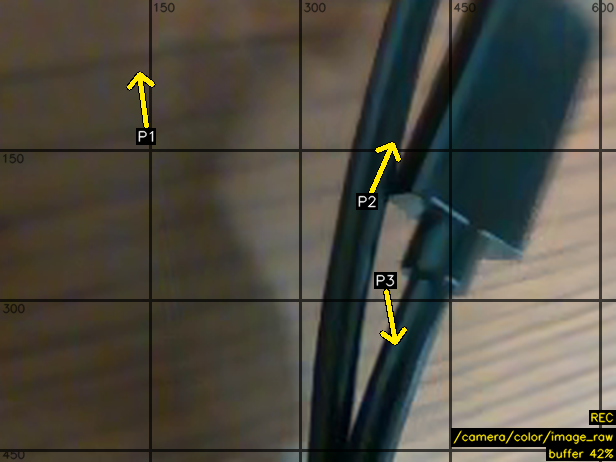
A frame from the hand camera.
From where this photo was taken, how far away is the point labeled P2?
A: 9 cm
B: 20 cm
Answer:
A
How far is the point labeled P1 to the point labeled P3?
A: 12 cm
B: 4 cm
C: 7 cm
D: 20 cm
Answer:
B
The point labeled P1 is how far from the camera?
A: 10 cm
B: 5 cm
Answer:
A
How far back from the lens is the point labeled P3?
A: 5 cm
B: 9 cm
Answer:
B
